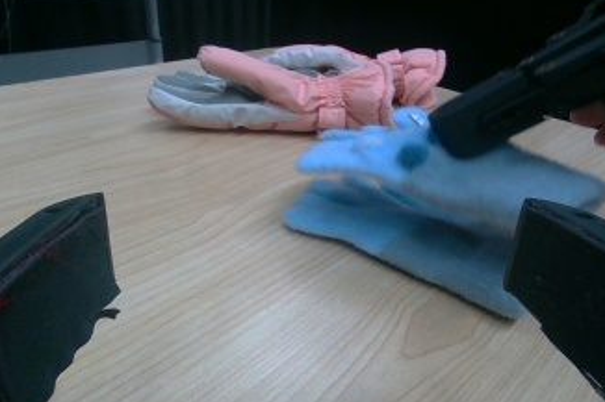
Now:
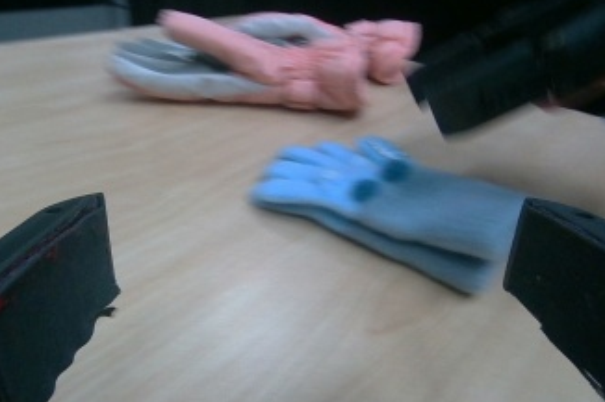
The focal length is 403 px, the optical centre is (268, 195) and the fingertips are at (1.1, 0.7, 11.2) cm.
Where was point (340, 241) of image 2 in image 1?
[374, 264]
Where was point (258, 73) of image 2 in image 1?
[289, 102]
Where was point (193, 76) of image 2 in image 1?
[227, 106]
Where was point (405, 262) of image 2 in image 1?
[441, 285]
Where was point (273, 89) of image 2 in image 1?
[303, 117]
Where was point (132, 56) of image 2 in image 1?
[169, 88]
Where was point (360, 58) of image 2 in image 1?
[388, 85]
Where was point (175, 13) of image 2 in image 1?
[209, 47]
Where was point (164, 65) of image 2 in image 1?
[199, 96]
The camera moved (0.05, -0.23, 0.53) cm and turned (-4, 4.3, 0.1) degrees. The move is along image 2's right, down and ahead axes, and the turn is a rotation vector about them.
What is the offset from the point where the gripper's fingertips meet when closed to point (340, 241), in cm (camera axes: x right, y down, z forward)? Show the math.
Same point in image 1: (374, 264)
Lens distortion: small
Corrected for the turn = (374, 264) rotated by (4, -4.3, -0.1) degrees = (341, 234)
Parallax in y = 234 - 241 = -7 px, too small to triangulate
Depth: about 19.8 cm
Right of the camera = (x - centre x) * depth / focal length = (340 - 268) * 19.8 / 403 = 3.5 cm
Down from the camera = (y - centre y) * depth / focal length = (241 - 195) * 19.8 / 403 = 2.3 cm
From the fingertips = (right, down, depth) - fingertips = (3.5, 2.3, 19.8) - (1.1, 0.7, 11.2) = (2.4, 1.6, 8.6) cm
Is that point where the fingertips would close? no
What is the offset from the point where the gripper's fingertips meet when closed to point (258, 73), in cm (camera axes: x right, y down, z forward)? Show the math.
Same point in image 1: (289, 102)
Lens distortion: small
Corrected for the turn = (289, 102) rotated by (4, -4.3, -0.1) degrees = (259, 72)
Parallax in x = 259 - 258 = 1 px, too small to triangulate
Depth: about 30.1 cm
Right of the camera = (x - centre x) * depth / focal length = (258 - 268) * 30.1 / 403 = -0.7 cm
Down from the camera = (y - centre y) * depth / focal length = (73 - 195) * 30.1 / 403 = -9.1 cm
From the fingertips = (right, down, depth) - fingertips = (-0.7, -9.1, 30.1) - (1.1, 0.7, 11.2) = (-1.8, -9.8, 18.9) cm
Is that point where the fingertips would close? no
